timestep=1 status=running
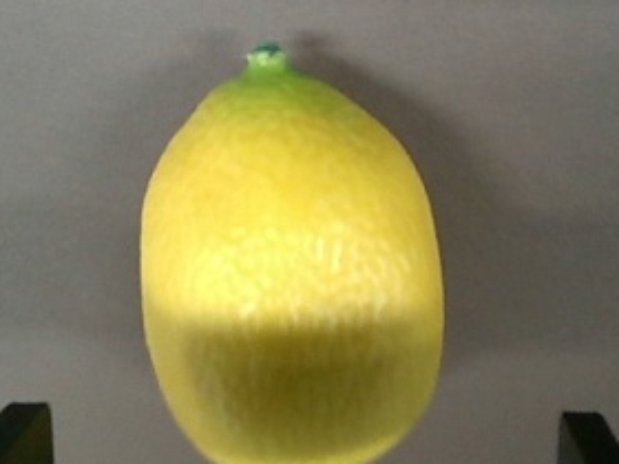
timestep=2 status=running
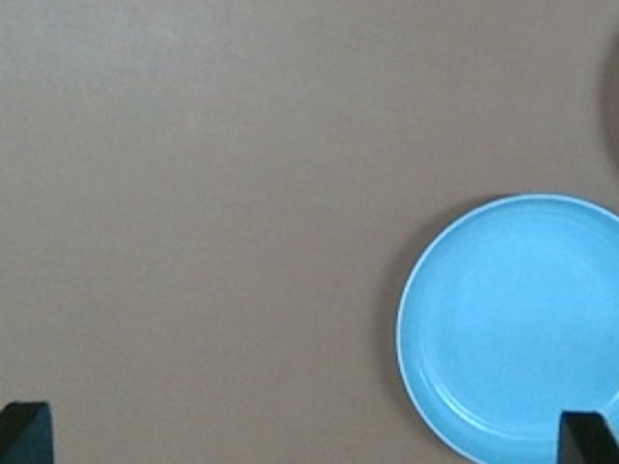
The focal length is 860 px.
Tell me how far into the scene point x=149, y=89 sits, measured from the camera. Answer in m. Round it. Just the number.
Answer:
0.62
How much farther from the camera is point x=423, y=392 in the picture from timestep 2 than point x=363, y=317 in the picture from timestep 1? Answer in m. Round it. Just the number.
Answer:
0.46
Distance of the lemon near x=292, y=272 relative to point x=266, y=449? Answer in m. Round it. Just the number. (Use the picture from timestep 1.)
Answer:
0.04
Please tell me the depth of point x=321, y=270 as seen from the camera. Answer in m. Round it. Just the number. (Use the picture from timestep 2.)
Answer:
0.63
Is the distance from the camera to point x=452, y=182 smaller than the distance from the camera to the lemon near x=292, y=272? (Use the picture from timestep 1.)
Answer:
no
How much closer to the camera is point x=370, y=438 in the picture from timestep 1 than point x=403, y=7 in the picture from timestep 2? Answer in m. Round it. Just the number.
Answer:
0.42
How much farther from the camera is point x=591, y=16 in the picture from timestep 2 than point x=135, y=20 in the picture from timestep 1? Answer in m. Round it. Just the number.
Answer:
0.39
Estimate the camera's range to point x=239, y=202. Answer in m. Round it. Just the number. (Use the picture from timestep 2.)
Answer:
0.63
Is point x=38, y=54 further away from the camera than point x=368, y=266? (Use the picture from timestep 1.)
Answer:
yes
